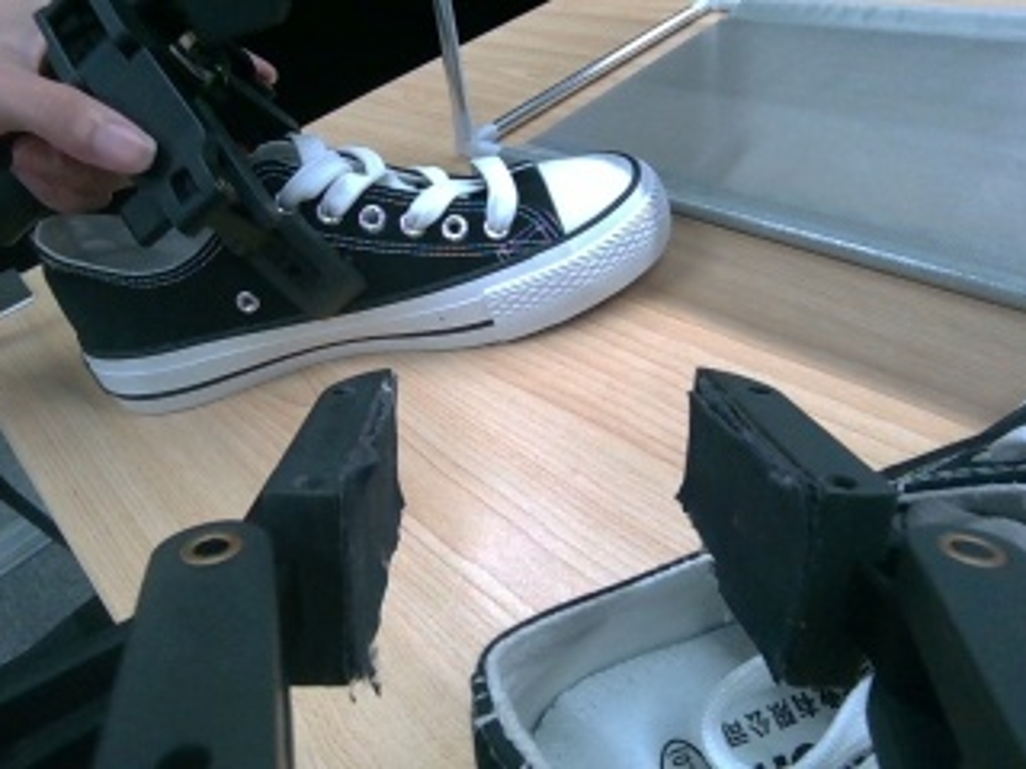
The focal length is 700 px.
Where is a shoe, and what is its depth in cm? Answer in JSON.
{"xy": [492, 251], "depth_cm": 26.6}
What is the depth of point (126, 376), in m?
0.282
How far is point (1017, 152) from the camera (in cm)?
30.9
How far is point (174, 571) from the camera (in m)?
0.064
